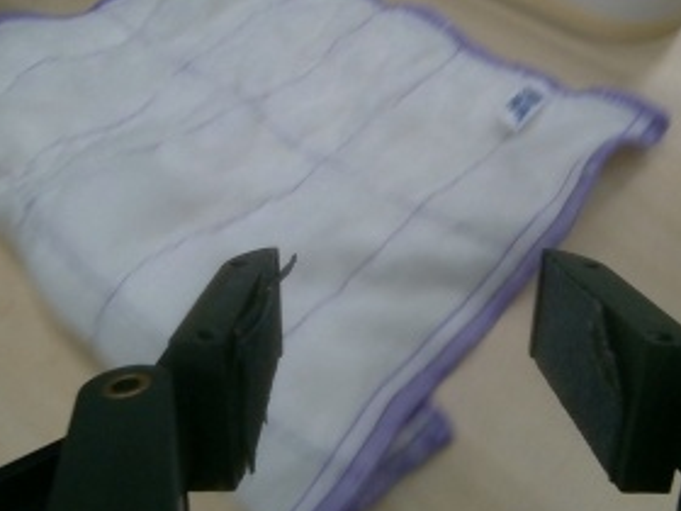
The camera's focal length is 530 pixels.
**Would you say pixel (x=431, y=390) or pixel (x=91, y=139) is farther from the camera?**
Between pixel (x=431, y=390) and pixel (x=91, y=139), the greater distance from the camera belongs to pixel (x=91, y=139).

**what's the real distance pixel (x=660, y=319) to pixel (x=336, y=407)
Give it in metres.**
The estimated distance from pixel (x=336, y=407) to pixel (x=660, y=319) is 0.11 m.

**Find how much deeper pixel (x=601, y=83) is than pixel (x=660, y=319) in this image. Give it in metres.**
Behind pixel (x=660, y=319), at a greater camera distance, sits pixel (x=601, y=83), by 0.14 m.

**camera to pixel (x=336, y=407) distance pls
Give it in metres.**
The depth at pixel (x=336, y=407) is 0.17 m.

